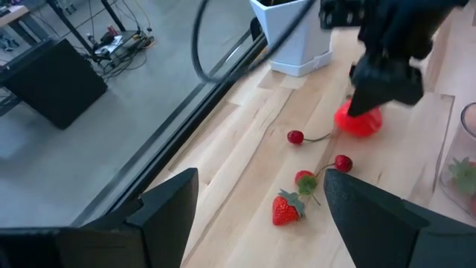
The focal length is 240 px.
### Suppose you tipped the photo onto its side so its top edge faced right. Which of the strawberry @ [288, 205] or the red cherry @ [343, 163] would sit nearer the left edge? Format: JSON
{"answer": "the strawberry"}

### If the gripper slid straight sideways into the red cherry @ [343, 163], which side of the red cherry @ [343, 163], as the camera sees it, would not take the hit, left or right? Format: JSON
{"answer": "right"}

